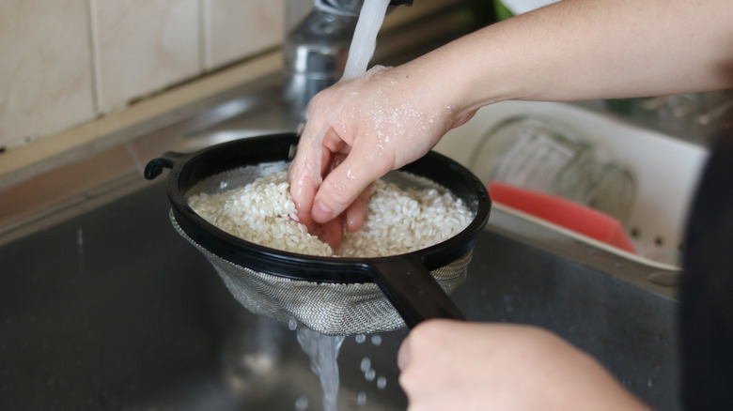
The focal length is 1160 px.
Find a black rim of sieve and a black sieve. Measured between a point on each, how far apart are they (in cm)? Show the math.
Black rim of sieve: at (308, 263), depth ≈ 62.0 cm
Black sieve: at (322, 277), depth ≈ 62.9 cm
Difference across the image ≈ 1.1 cm
Depth difference = 62.9 - 62.0 = 0.9 cm
Straight-line distance = √(difference across the image² + depth difference²) = √(1.1² + 0.9²) = 1.4 cm
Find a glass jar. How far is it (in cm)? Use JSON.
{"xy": [553, 164], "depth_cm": 102.5}
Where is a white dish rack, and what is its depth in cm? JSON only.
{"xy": [629, 150], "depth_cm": 104.4}
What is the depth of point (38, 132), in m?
0.851
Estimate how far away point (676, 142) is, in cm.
102.4
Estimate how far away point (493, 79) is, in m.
0.682
